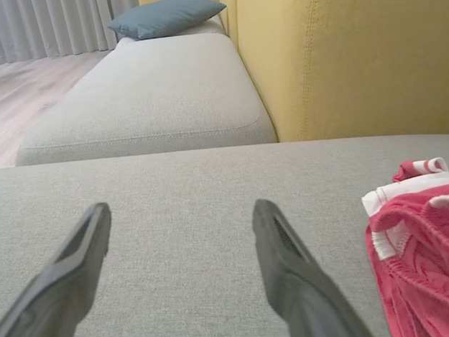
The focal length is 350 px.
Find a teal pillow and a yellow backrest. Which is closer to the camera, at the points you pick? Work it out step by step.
Teal pillow: at (171, 14), depth ≈ 169.0 cm
Yellow backrest: at (363, 0), depth ≈ 51.2 cm
Depths: 51.2 < 169.0
Closer to the camera: yellow backrest
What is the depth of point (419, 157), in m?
0.43
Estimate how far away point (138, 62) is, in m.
1.17
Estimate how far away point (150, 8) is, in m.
1.79
